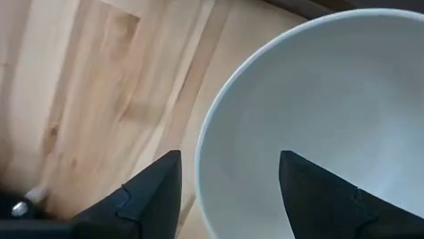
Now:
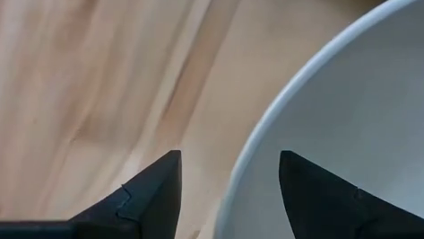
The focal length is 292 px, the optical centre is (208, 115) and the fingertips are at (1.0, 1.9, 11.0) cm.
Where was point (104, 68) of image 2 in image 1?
[139, 72]
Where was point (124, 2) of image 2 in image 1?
[150, 31]
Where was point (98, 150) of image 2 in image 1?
[136, 124]
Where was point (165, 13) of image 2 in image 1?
[176, 37]
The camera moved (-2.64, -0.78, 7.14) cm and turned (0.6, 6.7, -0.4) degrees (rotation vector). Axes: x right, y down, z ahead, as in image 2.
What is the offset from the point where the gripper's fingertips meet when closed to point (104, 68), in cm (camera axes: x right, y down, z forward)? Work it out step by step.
Match in image 1: (139, 72)
Lens distortion: small
Corrected for the turn = (139, 72) rotated by (-0.6, -6.7, 0.4) degrees = (102, 73)
Disparity in y = 73 - 68 = 5 px, too small to triangulate
Depth by eye ~ 12.9 cm
Right of the camera = (x - centre x) * depth / focal length = (104 - 208) * 12.9 / 292 = -4.6 cm
Down from the camera = (y - centre y) * depth / focal length = (68 - 115) * 12.9 / 292 = -2.1 cm
Offset = (right, down, depth) - fingertips = (-4.6, -2.1, 12.9) - (1.0, 1.9, 11.0) = (-5.6, -4.0, 1.9) cm
Between the fingers? no
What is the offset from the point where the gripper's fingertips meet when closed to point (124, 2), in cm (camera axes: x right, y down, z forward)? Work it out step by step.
Match in image 1: (150, 31)
Lens distortion: small
Corrected for the turn = (150, 31) rotated by (-0.6, -6.7, 0.4) degrees = (114, 31)
Disparity in y = 31 - 2 = 29 px
Pixels from centre = 31 - 115 = -84 px
Depth = (focal length * move down - pixels from centre * move ahead) / disparity = (292 * (-0.78) - (-84) * 7.14) / 29 = (-227.76 - (-599.76)) / 29 = 372 / 29 = 12.8 cm
Right of the camera = (x - centre x) * depth / focal length = (124 - 208) * 12.8 / 292 = -3.7 cm
Down from the camera = (y - centre y) * depth / focal length = (2 - 115) * 12.8 / 292 = -5.0 cm
Offset = (right, down, depth) - fingertips = (-3.7, -5.0, 12.8) - (1.0, 1.9, 11.0) = (-4.7, -6.9, 1.8) cm
Between the fingers? no
